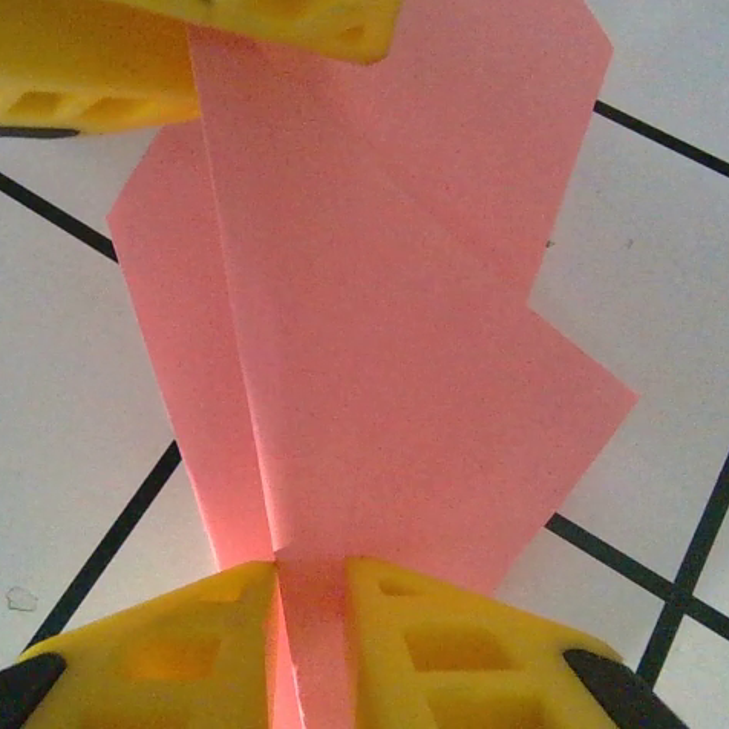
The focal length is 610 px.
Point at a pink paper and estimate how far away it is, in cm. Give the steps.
Pixel: (426, 418)
Edge pixels: (245, 383), (550, 329)
Size in pixels = √((550 − 245)² + (383 − 329)²) = 310 px
Real size ≈ 6.8 cm
Distance = focal length × real size ÷ size in pixels = 610 × 6.8 ÷ 310 = 13.4 cm
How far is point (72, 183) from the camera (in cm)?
14.6
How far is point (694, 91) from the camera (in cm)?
15.5
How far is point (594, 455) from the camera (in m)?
0.126
